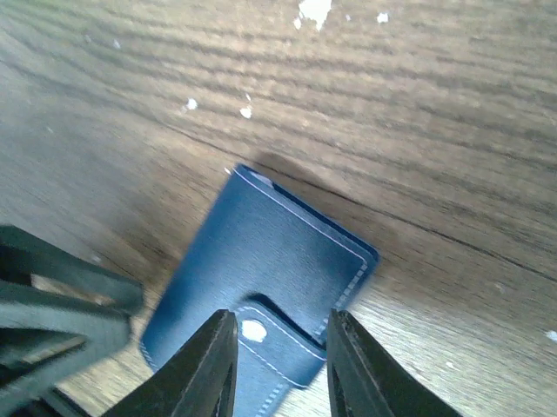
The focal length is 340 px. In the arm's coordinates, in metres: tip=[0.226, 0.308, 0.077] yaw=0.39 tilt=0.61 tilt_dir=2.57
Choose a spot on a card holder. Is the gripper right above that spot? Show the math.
Card holder: pixel (267, 260)
Going straight down, the gripper lands at: (320, 301)
Error right in the picture ≈ -0.022 m
Error up in the picture ≈ 0.015 m
Picture right, in the arm's axes = (cos(yaw), sin(yaw)) = (cos(0.39), sin(0.39)) = (0.925, 0.380)
Picture up, in the arm's axes = (-sin(yaw), cos(yaw)) = (-0.380, 0.925)
Move = error right · picture right + error up · picture up = -0.022 · (0.925, 0.380) + 0.015 · (-0.380, 0.925) = (-0.026, 0.006) m
Target = tip + move = (0.226, 0.308) + (-0.026, 0.006) = (0.200, 0.314) m
Length of the move = √((-0.026)² + 0.006²) = 0.027 m
Lined up (within 0.02 m)? 0.027 ≥ 0.02, so no
